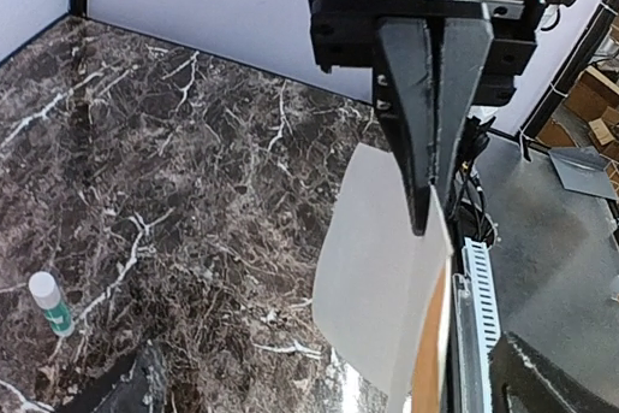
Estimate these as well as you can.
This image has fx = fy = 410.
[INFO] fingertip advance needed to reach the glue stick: 13.1 cm.
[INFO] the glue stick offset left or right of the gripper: Left: 22.3 cm.
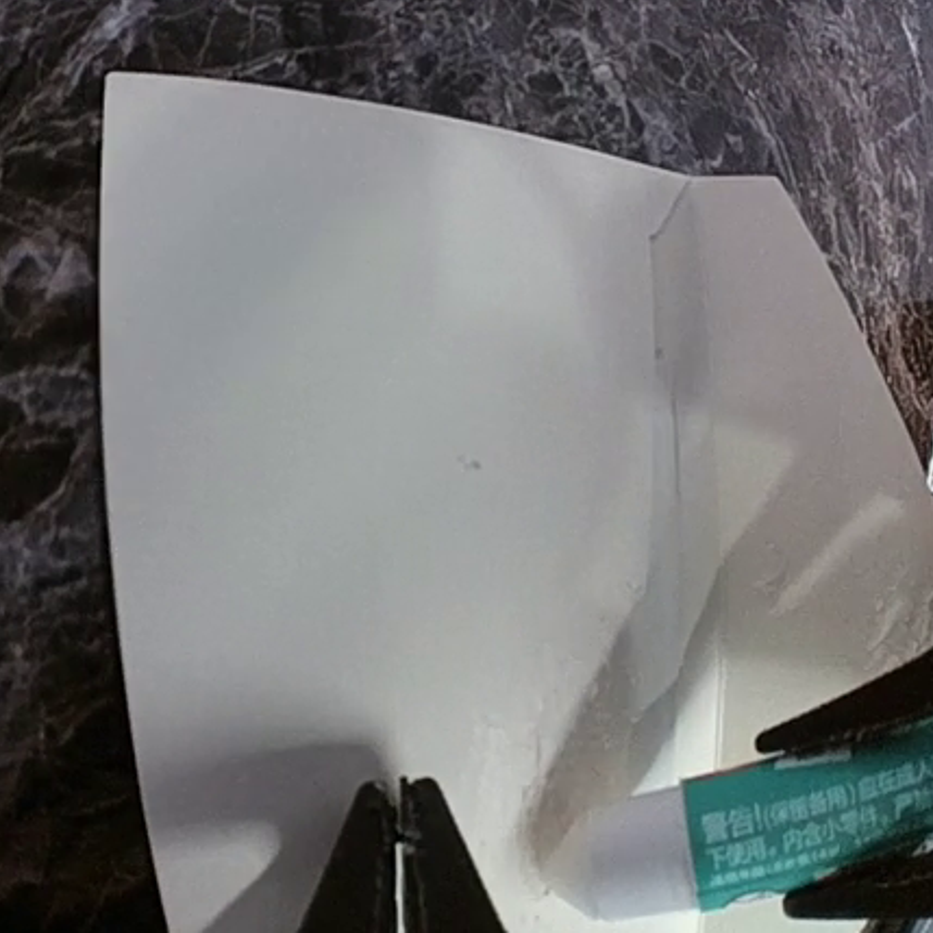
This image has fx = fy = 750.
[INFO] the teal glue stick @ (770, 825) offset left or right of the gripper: Right: 5.2 cm.
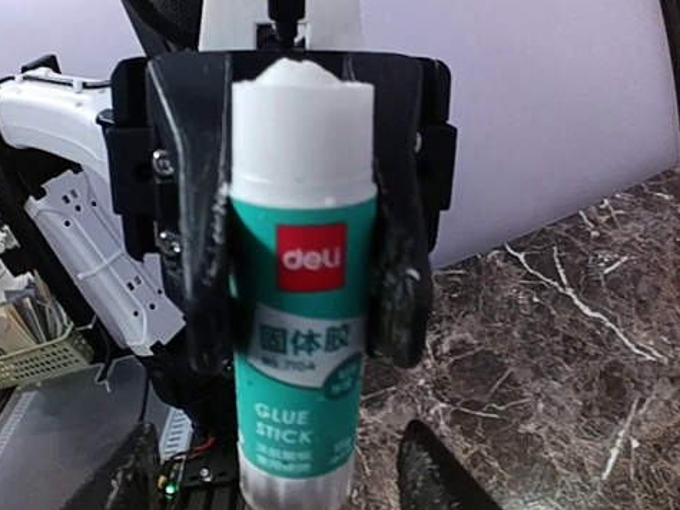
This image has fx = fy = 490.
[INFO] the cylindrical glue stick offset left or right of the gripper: Right: 0.3 cm.
